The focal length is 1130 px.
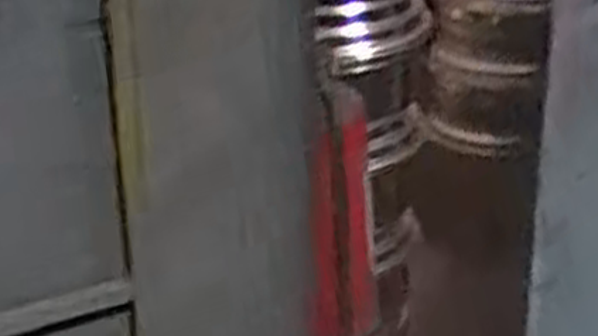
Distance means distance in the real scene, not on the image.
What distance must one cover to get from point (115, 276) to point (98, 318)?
0.328ft

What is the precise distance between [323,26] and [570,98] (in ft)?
3.275

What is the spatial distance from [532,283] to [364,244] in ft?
2.357

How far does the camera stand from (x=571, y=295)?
1.058 metres

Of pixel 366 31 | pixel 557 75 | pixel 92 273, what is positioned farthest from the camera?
pixel 366 31

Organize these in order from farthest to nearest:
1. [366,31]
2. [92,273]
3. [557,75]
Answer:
1. [366,31]
2. [92,273]
3. [557,75]

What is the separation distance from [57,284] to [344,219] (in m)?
0.470

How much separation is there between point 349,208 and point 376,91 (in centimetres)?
66.7

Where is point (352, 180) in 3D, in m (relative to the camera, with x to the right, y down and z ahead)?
(0.081, 0.018, 1.699)

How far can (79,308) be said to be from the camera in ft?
5.020

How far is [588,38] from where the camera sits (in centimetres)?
97.9

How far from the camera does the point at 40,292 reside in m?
1.486

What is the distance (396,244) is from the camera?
228.2cm

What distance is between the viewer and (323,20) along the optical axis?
194.1cm

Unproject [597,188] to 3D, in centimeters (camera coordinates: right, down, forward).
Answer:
(26.5, 1.8, 100.0)

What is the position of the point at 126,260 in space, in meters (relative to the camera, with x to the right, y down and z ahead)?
(-0.229, 0.123, 1.499)

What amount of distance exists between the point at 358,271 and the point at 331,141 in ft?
1.033

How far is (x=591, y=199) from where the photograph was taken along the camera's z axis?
3.299 feet

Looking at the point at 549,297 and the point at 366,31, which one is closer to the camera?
the point at 549,297

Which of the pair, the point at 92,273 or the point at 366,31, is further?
the point at 366,31

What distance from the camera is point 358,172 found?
1682 millimetres

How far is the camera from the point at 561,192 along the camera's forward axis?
1.021 m
